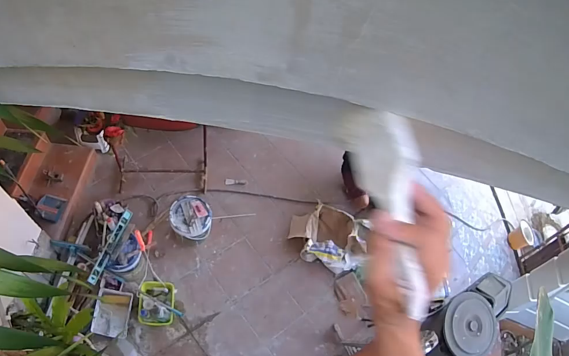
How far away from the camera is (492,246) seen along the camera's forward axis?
3.05 metres

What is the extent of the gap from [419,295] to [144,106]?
321 millimetres

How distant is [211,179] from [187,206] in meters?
0.54

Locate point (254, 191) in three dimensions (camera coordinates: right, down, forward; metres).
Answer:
(-0.246, 0.112, 2.941)

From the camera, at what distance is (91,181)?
2.62m

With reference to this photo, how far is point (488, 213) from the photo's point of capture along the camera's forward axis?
3.30m

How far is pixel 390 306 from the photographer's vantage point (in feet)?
0.95

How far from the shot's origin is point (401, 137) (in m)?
0.29

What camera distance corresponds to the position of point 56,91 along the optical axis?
321 millimetres

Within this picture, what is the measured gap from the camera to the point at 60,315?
1.41 m

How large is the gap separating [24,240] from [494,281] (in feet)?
9.98

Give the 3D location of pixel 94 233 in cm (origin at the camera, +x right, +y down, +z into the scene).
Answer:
(-138.3, 39.3, 231.9)

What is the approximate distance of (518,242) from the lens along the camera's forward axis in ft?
10.20

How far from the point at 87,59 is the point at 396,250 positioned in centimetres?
31.3

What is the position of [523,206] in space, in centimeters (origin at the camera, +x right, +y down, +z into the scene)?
(292.4, 25.9, 358.3)

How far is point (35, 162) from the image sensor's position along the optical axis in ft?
7.81
